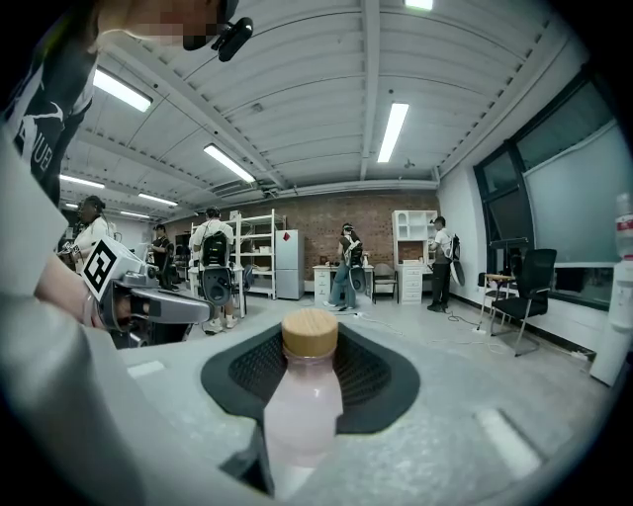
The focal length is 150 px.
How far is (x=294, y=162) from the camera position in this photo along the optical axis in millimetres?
2817

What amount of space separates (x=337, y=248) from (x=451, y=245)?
226.2 cm

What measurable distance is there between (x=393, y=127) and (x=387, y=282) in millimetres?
2528

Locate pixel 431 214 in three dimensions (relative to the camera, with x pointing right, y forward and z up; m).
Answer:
(2.583, 2.789, 0.779)

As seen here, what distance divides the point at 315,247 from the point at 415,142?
2.982 metres

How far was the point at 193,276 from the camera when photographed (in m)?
1.718

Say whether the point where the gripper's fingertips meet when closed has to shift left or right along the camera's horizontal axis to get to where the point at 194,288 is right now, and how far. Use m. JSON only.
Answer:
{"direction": "left", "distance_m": 1.656}

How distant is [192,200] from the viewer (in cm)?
395.8

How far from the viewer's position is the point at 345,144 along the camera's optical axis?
7.440 ft

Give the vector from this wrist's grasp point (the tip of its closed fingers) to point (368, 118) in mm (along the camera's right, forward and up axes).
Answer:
(690, 1380, 1733)

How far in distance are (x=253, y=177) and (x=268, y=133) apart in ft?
3.092

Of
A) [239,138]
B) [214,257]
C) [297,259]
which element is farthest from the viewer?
[297,259]

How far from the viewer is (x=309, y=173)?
10.695 ft

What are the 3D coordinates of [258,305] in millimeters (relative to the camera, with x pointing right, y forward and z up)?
(-1070, 2691, -1068)

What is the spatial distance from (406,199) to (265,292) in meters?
3.912

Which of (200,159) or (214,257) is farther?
(200,159)

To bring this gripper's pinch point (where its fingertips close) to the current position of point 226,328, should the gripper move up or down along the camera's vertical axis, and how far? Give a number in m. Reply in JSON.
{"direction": "down", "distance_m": 0.981}

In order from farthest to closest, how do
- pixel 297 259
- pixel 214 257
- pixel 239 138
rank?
pixel 297 259 → pixel 239 138 → pixel 214 257

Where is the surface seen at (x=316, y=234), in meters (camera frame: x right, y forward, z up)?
(0.034, 3.608, 0.374)

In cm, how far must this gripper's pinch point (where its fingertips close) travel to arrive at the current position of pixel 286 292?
317.3

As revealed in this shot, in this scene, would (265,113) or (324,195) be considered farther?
(324,195)

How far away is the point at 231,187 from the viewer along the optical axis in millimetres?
3272

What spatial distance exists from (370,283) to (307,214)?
2.170m

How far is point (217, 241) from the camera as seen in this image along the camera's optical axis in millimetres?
1500

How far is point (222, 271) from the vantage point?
5.095ft

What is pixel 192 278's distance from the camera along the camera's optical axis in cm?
169.8

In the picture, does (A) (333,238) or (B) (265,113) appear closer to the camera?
(B) (265,113)
